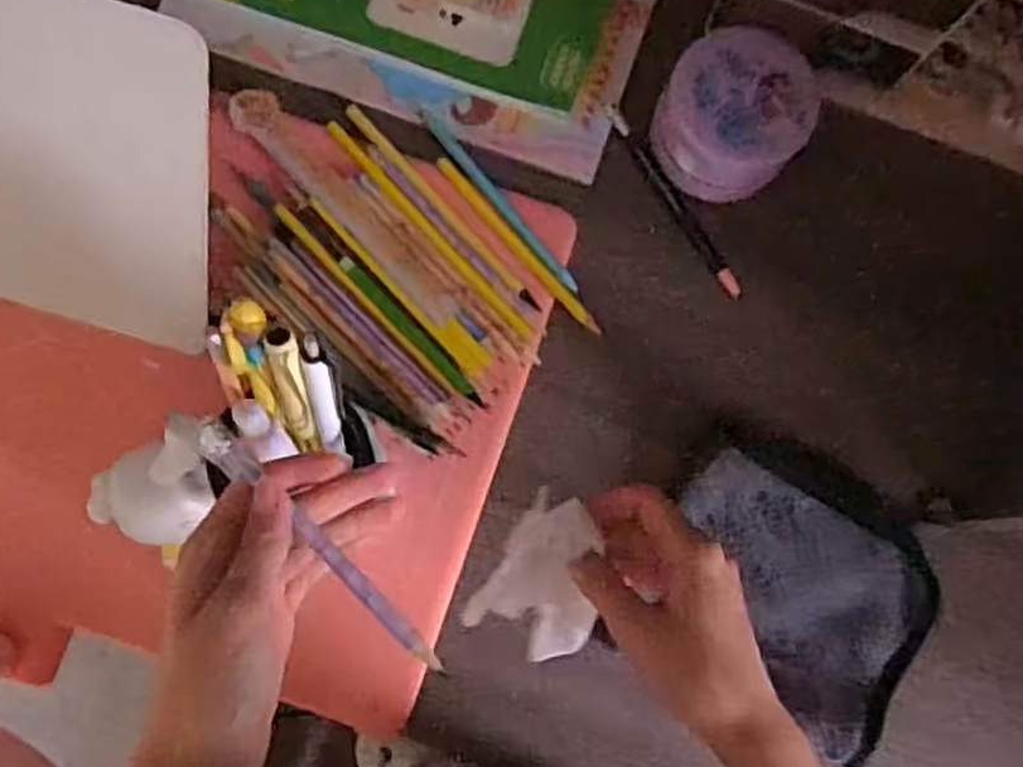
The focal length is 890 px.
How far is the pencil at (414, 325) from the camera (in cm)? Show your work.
Edges: (351, 255), (476, 405)
Physical span across the line of sight ~ 11.1 cm
Span in pixels = sqrt((476 - 351)**2 + (405 - 255)**2) = 195 px
Depth = focal length * physical span / span in pixels = 890 * 11.1 / 195 = 50.7 cm
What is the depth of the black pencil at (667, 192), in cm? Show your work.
Edges: (611, 110), (739, 297)
Physical span across the line of sight ~ 14.0 cm
Span in pixels = sqrt((739 - 611)**2 + (297 - 110)**2) = 227 px
Depth = focal length * physical span / span in pixels = 890 * 14.0 / 227 = 54.9 cm
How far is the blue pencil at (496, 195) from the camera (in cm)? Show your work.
Edges: (422, 110), (577, 298)
Physical span across the line of sight ~ 14.6 cm
Span in pixels = sqrt((577 - 422)**2 + (298 - 110)**2) = 244 px
Depth = focal length * physical span / span in pixels = 890 * 14.6 / 244 = 53.3 cm
